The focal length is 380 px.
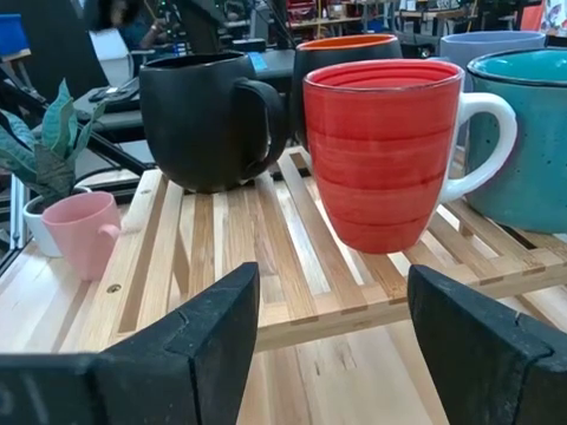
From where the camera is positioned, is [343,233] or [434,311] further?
[343,233]

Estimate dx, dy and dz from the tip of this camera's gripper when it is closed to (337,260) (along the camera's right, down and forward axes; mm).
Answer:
(20, 12, 146)

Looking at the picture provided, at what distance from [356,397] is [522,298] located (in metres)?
0.245

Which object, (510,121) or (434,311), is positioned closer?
(434,311)

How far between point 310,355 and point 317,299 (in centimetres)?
21.9

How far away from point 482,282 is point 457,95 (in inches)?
4.37

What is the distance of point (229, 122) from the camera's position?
317 millimetres

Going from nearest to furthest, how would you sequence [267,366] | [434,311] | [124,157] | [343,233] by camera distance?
1. [434,311]
2. [343,233]
3. [267,366]
4. [124,157]

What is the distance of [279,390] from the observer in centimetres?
38.3

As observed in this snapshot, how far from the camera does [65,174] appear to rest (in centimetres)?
64.9

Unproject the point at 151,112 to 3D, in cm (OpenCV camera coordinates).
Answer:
(-10.9, -8.3, 32.2)

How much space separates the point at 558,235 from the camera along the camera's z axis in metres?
0.246

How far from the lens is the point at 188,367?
0.190 feet

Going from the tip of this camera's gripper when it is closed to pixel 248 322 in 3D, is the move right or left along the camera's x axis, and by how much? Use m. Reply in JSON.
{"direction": "left", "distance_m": 0.024}

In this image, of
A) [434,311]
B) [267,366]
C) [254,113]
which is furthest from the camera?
[267,366]

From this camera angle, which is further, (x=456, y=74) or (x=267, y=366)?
(x=267, y=366)

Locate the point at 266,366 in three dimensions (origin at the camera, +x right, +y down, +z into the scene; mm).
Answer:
(-18, 167, 411)

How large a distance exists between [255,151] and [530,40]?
0.881 ft

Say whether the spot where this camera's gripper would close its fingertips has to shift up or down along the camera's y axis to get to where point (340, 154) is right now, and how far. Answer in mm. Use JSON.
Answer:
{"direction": "up", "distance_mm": 52}

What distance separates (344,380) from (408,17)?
5.414 m

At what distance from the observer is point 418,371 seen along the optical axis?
0.378m

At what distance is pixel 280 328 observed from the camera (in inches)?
8.32

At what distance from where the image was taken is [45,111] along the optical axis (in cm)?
73.8

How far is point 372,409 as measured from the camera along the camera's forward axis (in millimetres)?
350

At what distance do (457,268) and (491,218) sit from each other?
6.4cm

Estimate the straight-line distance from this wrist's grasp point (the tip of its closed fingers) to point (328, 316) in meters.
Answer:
0.113

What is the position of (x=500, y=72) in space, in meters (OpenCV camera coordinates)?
(0.159, -0.102, 0.270)
